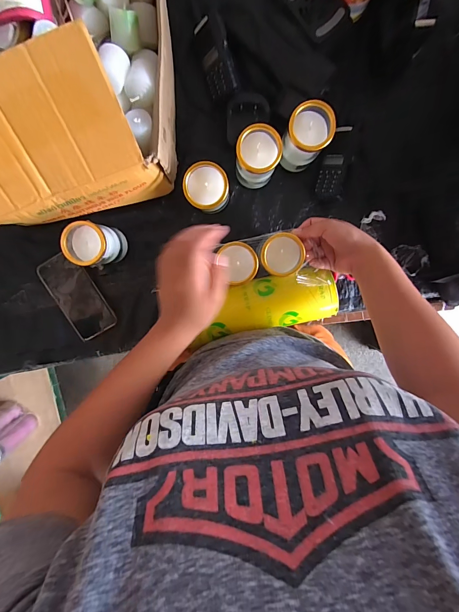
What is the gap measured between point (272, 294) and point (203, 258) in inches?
6.67

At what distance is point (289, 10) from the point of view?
0.466 metres

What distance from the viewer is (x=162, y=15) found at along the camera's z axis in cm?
37.7

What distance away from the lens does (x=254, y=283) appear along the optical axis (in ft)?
1.653

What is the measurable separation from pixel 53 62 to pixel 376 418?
468 mm

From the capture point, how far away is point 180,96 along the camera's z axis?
525 mm

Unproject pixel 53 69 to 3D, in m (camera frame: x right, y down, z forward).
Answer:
(-0.194, -0.261, 0.342)

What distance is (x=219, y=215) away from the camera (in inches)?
21.78

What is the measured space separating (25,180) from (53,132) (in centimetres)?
7.0

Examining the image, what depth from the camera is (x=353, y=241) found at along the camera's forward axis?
0.423 metres

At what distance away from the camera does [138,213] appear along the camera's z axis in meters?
0.547

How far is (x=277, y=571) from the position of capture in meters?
0.153

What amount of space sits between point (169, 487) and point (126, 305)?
17.35 inches

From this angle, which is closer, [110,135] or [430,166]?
[110,135]

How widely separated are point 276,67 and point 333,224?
275 millimetres

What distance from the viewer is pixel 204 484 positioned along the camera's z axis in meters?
0.190

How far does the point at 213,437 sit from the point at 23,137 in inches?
16.05

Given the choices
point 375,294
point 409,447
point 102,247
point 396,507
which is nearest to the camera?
point 396,507

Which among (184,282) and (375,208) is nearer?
(184,282)

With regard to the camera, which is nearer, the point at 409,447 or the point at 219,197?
the point at 409,447

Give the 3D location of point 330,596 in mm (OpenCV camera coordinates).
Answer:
(47, 134, 143)

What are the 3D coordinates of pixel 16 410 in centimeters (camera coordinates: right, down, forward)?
(-81.2, 39.6, 118.0)

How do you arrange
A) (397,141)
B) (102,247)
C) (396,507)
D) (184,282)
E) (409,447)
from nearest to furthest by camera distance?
(396,507), (409,447), (184,282), (102,247), (397,141)
